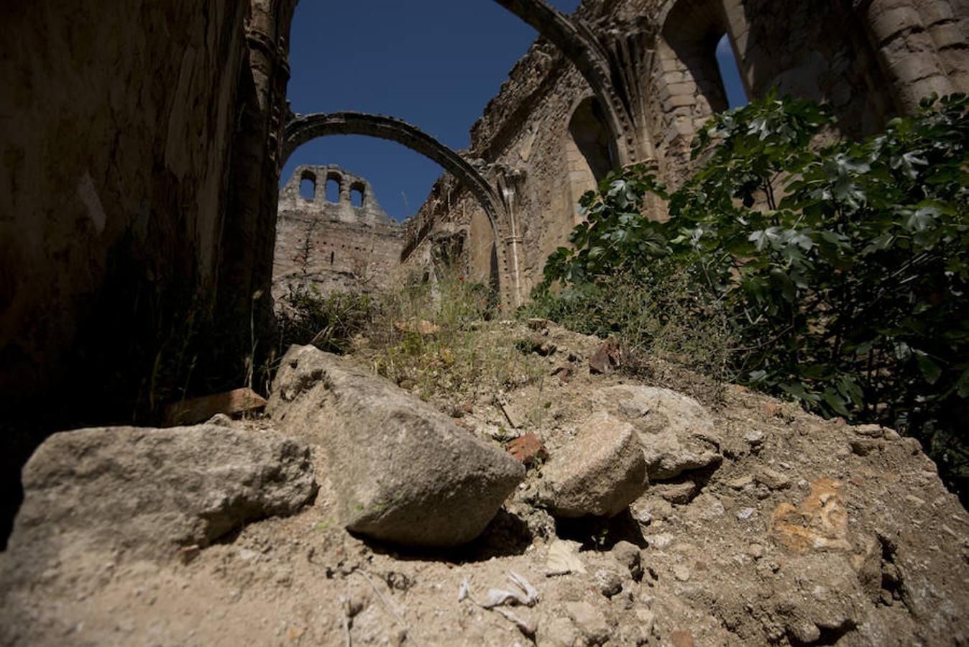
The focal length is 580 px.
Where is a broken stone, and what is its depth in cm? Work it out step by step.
Position in the image: (154, 489)
Endpoints: (20, 507), (311, 469)
Size in pixels = √((311 − 20)² + (507 − 469)²) = 293 px
Actual size ≈ 41.8 cm
Distance = focal length × actual size ÷ size in pixels = 580 × 41.8 ÷ 293 = 82.7 cm
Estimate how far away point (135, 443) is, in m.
0.831
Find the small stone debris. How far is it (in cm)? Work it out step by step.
Position in the image: (212, 407)
Endpoints: (164, 415), (264, 398)
Size in pixels = √((264 − 164)² + (415 − 398)²) = 101 px
Actual size ≈ 21.1 cm
Distance = focal length × actual size ÷ size in pixels = 580 × 21.1 ÷ 101 = 121.2 cm
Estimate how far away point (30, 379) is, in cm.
93.3
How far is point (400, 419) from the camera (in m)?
0.979
